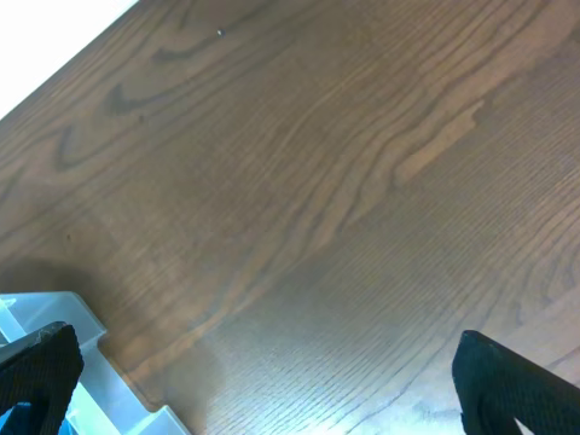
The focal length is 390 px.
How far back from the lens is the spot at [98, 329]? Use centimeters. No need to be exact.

I'd estimate 42 cm.

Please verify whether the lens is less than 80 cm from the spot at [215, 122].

Yes

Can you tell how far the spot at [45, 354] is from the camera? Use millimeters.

Around 82 mm.

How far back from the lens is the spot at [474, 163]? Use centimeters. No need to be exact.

Looks like 41 cm.

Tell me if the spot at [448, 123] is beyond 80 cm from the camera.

No

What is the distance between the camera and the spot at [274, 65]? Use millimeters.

Around 426 mm.

